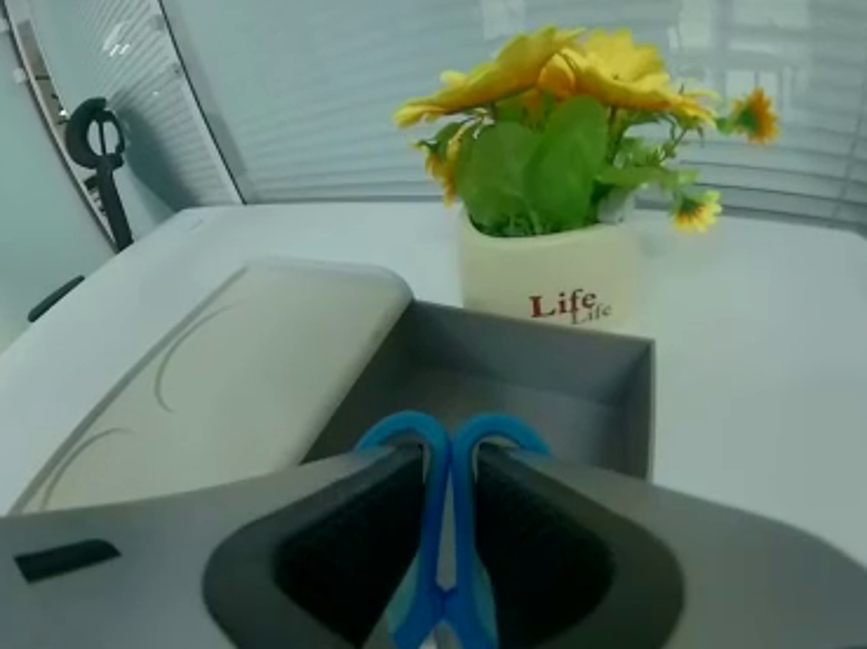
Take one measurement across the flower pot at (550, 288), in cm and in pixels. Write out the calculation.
True span: about 11.1 cm
Opposite edges: (459, 262), (642, 279)
Span in the image = sqrt((642 - 459)^2 + (279 - 262)^2) = 184 px
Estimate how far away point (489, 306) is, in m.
0.21
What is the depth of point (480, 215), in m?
0.19
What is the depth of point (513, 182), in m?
0.17
